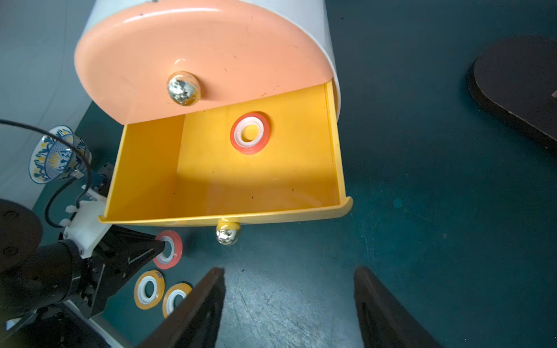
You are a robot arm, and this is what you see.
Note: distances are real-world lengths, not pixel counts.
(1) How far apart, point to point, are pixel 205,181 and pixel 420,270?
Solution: 11.9 inches
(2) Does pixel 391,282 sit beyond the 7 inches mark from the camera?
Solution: yes
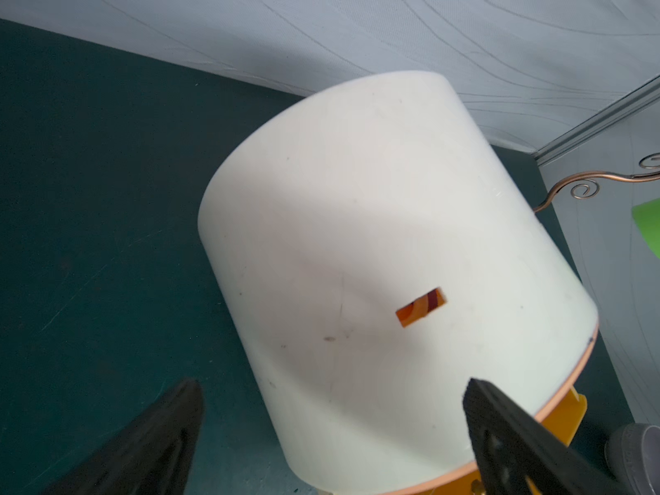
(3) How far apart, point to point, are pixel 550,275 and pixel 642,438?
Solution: 19.6 inches
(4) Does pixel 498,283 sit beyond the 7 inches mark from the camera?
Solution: no
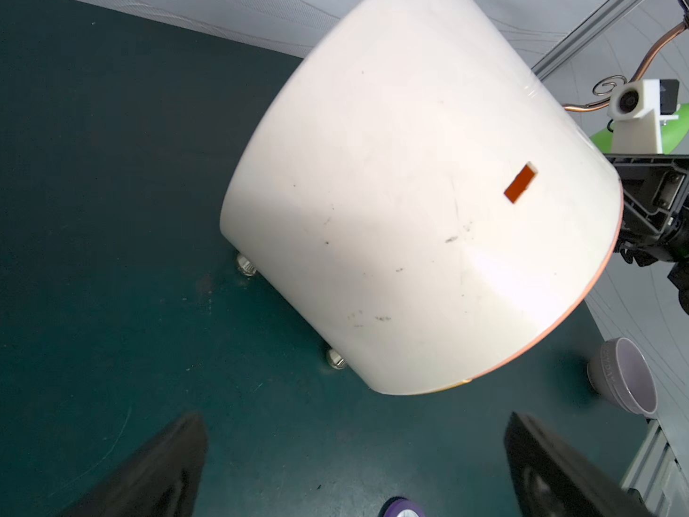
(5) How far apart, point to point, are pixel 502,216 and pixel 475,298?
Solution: 1.4 inches
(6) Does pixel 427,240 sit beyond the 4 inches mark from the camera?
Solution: yes
